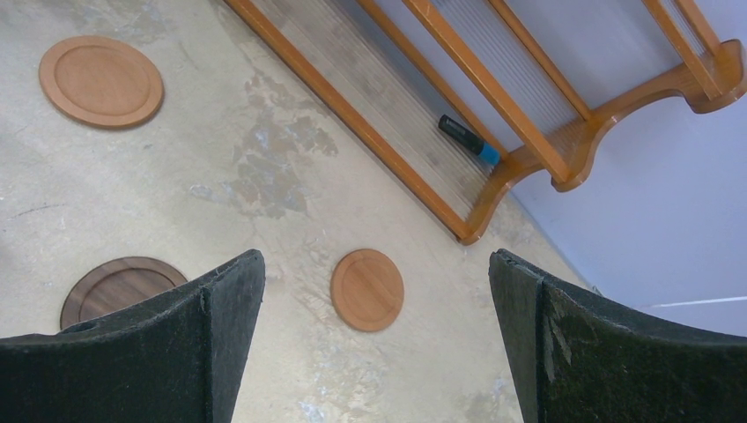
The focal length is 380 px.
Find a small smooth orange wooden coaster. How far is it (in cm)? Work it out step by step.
Pixel: (366, 278)
Endpoints: (367, 249), (367, 330)
Apparent span = 330 - 249 = 81 px
Real span ≈ 8.8 cm
Distance from the camera = focal length · real span / apparent span = 380 · 8.8 / 81 = 41.3 cm
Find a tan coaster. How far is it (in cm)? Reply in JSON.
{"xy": [102, 84], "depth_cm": 33.7}
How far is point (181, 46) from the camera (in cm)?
39.1
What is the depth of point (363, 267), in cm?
42.5
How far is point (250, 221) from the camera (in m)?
0.378
